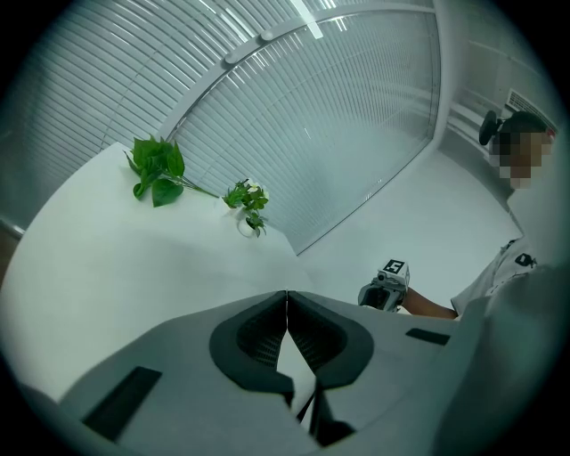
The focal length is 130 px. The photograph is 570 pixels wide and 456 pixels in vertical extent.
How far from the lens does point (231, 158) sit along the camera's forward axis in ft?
1.32

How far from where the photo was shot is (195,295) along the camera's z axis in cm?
19.3

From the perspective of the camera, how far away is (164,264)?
0.18 metres

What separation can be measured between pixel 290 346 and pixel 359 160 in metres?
0.88

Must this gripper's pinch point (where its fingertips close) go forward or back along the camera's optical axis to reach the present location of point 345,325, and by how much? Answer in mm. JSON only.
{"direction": "back", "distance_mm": 53}

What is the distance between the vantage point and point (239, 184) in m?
0.40

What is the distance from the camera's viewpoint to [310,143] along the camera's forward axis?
48.0 centimetres

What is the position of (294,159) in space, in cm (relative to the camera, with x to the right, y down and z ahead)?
(3.8, -27.9, 50.8)

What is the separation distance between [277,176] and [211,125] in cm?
30.6

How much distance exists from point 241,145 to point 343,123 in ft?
1.42

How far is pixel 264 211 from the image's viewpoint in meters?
0.64

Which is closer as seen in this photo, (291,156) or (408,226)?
(291,156)

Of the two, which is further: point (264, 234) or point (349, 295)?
point (349, 295)

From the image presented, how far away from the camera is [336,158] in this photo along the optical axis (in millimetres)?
584

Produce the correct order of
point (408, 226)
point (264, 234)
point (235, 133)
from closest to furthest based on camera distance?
point (235, 133) → point (264, 234) → point (408, 226)

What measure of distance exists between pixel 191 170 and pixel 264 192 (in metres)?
0.26

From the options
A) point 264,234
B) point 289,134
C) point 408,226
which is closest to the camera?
point 289,134

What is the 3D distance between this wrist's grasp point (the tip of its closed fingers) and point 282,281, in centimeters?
36.7

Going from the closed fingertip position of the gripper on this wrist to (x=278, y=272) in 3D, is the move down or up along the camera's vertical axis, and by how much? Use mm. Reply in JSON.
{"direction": "down", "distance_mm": 104}

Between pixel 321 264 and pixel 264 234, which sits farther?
pixel 321 264

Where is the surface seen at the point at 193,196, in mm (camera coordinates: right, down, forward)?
(-269, -96, 348)

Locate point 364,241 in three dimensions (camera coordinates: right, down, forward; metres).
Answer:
(0.627, 0.104, 0.965)

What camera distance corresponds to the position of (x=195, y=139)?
0.31 metres

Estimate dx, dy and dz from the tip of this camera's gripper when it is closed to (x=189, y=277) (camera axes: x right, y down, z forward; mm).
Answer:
(-180, 35, 95)

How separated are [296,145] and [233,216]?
35.3cm

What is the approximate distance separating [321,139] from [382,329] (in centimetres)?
61.0

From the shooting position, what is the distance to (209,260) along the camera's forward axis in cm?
26.9
